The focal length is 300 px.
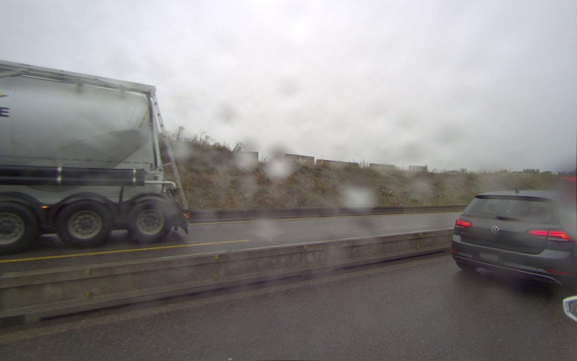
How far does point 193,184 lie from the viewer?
8.22m

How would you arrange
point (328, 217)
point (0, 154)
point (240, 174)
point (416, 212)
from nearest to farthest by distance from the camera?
point (0, 154)
point (328, 217)
point (416, 212)
point (240, 174)

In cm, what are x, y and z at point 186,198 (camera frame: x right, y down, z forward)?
(-286, 42, 812)

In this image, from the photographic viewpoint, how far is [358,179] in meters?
25.4

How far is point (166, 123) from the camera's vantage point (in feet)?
24.4

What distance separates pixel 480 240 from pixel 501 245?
231mm

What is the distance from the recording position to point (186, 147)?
817 cm

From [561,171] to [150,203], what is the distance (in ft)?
233

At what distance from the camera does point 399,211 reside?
657 inches

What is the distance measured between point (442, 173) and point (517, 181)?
1430 cm

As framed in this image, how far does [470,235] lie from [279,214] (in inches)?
371

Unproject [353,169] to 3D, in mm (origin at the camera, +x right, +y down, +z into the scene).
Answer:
(5560, -1096, 26222)

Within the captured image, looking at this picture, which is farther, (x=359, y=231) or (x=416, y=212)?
(x=416, y=212)

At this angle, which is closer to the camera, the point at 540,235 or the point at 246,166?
the point at 540,235

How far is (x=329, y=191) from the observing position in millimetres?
21997

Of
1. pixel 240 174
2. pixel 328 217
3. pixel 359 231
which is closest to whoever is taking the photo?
pixel 359 231

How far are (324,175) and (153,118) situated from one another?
17.9 meters

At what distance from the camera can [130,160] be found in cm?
711

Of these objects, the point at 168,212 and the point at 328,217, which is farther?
the point at 328,217

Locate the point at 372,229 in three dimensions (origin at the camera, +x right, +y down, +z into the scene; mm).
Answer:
(2655, 1464, 9560)

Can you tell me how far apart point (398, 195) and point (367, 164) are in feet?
13.7

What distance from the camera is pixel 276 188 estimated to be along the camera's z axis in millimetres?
19962

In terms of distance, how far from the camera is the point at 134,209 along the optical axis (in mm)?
7111
